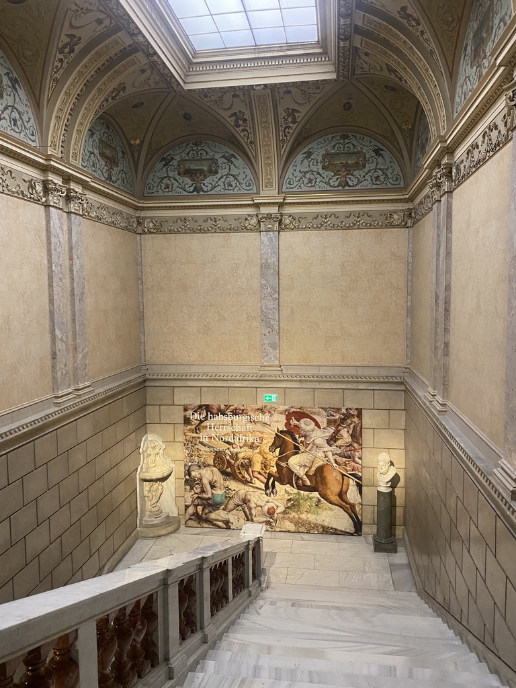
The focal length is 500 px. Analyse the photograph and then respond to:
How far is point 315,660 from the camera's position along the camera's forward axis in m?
4.16

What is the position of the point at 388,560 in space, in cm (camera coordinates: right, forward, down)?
(251, 963, 416)

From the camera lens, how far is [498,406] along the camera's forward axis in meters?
4.59

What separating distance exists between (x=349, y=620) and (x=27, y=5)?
27.1 ft

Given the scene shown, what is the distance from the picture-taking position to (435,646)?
4.87m

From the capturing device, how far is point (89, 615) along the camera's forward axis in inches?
102

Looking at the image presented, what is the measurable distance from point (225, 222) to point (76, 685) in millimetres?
9260

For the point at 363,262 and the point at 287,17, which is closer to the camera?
the point at 287,17

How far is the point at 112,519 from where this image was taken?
30.8ft

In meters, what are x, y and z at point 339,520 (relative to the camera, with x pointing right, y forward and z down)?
(1.73, 10.59, 3.74)

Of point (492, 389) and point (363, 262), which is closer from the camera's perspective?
point (492, 389)

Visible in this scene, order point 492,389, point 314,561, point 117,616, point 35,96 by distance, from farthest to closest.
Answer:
point 314,561 > point 35,96 > point 492,389 > point 117,616

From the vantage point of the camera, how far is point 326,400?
10.6 metres

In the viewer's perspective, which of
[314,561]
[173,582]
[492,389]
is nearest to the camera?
[173,582]

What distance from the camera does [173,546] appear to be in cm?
1021

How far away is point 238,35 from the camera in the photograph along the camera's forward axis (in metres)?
7.77

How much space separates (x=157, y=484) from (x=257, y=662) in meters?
7.06

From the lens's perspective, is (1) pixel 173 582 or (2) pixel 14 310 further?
(2) pixel 14 310

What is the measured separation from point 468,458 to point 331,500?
235 inches

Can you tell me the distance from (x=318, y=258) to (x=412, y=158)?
271cm

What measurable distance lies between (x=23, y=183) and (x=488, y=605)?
7375 mm

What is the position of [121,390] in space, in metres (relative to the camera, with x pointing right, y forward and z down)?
(-2.63, 9.63, 0.89)

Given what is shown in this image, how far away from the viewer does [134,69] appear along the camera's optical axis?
783 cm
